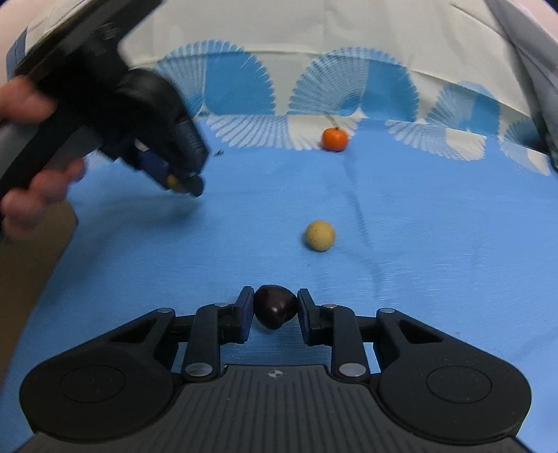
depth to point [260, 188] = 11.1 in.
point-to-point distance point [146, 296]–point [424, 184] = 13.0 in.
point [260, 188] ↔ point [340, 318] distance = 8.5 in.
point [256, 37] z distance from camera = 14.6 in.
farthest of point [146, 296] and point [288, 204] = Point [288, 204].
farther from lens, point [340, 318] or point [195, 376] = Point [340, 318].
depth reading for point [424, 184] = 11.5 in.
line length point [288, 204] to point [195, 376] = 8.6 in.
